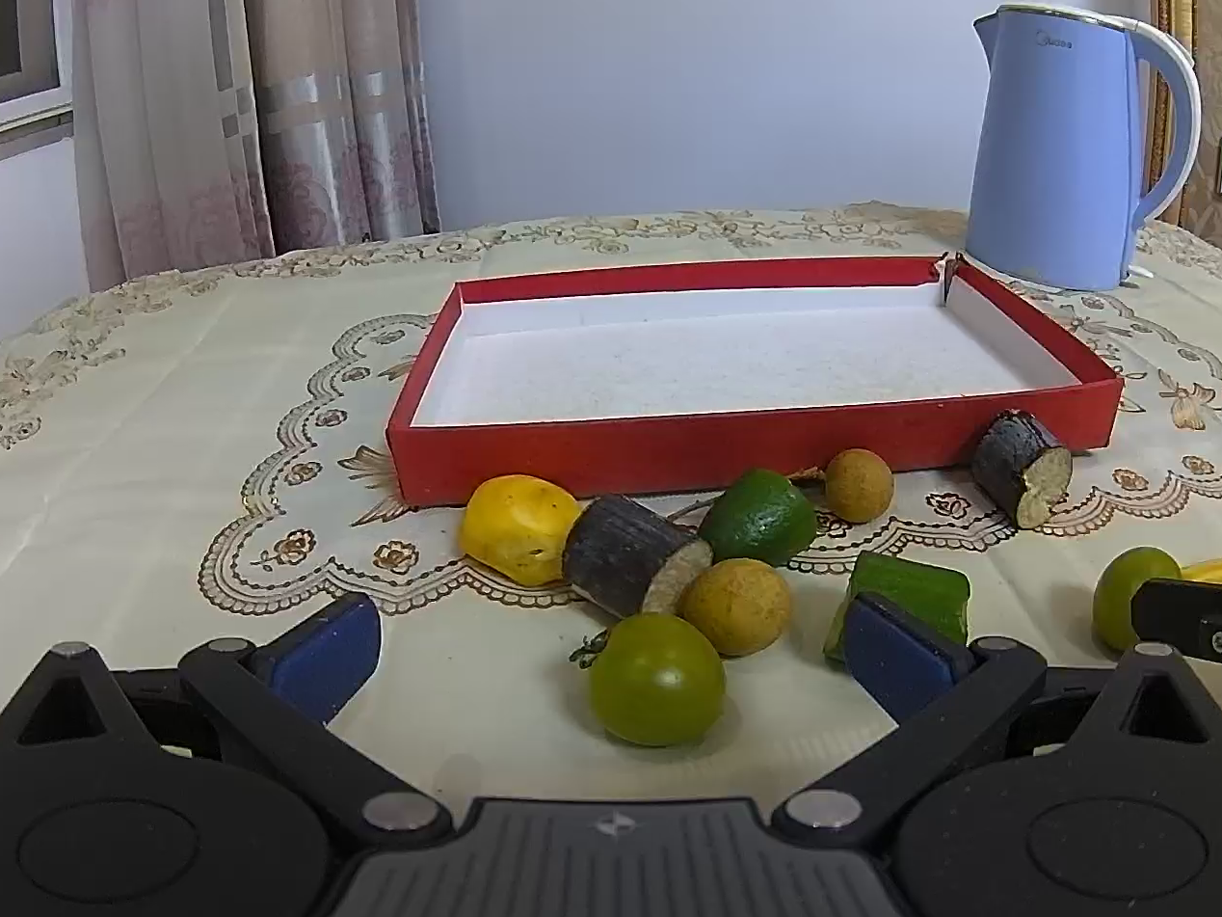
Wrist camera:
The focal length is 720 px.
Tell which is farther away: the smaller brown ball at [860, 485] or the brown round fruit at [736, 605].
smaller brown ball
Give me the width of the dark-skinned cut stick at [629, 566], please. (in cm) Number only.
3.8
